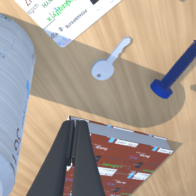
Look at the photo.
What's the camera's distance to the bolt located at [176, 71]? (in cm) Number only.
19.7

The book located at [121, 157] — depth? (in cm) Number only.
26.1

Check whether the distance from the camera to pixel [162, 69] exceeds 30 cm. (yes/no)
No.

